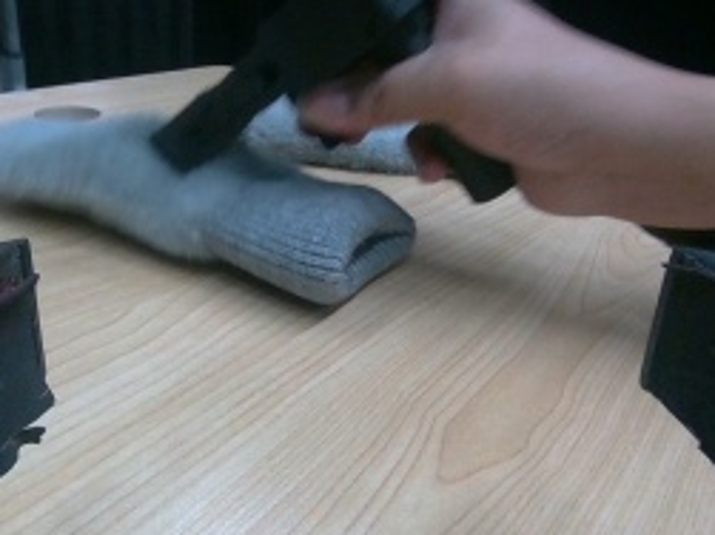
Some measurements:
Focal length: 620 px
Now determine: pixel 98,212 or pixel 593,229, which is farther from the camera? Pixel 593,229
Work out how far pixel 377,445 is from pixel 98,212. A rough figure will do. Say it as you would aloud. Seventeen centimetres
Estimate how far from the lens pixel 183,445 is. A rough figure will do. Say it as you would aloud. Eighteen centimetres
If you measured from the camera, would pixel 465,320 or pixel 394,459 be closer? Pixel 394,459
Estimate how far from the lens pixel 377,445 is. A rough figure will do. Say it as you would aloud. Nineteen centimetres
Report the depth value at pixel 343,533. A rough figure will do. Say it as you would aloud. Sixteen centimetres
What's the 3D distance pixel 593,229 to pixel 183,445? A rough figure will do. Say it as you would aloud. Twenty-seven centimetres
